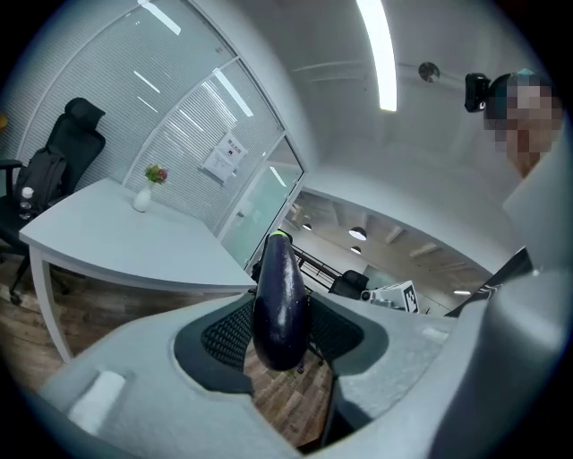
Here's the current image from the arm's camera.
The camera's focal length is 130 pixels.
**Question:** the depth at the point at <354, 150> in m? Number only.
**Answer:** 2.39

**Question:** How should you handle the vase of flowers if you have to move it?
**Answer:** Grip the vase gently around its body and keep it upright so that it doesn't tip over or crush the flowers.

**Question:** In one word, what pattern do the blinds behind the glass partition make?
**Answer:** Stripes

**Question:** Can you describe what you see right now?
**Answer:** A gripper is holding a dark purple eggplant in an office with a white table, a vase of flowers, a black chair and glass partitions, while a person is partly visible at the right.

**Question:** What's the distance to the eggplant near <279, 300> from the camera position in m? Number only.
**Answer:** 0.09

